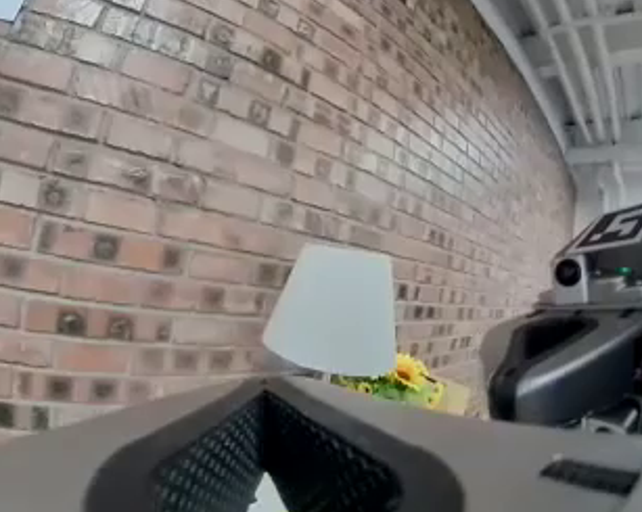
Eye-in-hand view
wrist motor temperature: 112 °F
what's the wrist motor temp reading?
The wrist motor temperature reads 112 °F.

What's the distance to the lamp at (331, 310) from the camera position? Give it in centimetres. Return JSON.
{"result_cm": 43.4}

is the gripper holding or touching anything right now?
The gripper doesn't appear to be holding anything.

I want to know how far point (477, 26) is from the camera. Give it in centimetres. Return JSON.
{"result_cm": 120.7}

If you measured from the camera, would point (469, 352) or point (358, 310) be closer? Return JSON.
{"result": "point (358, 310)"}

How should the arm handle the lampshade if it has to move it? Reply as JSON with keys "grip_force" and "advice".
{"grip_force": "low", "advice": "Close slowly and don't squeeze the shade, it could dent or tip over."}

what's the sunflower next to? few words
the white lampshade

